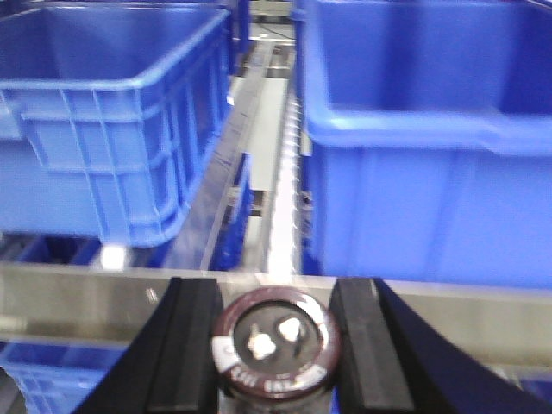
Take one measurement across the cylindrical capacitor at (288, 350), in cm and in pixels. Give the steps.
Actual span ~ 2.5 cm
Edge pixels: (212, 350), (339, 350)
Span in pixels = 339 - 212 = 127 px
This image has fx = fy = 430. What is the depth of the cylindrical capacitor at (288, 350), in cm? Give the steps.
Distance = focal length * actual span / span in pixels = 430 * 2.5 / 127 = 8.5 cm
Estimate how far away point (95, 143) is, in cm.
37.7
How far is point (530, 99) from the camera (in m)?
0.602
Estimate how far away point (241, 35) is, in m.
1.026
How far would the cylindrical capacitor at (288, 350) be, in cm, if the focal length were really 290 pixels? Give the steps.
Distance = focal length * actual span / span in pixels = 290 * 2.5 / 127 = 5.7 cm
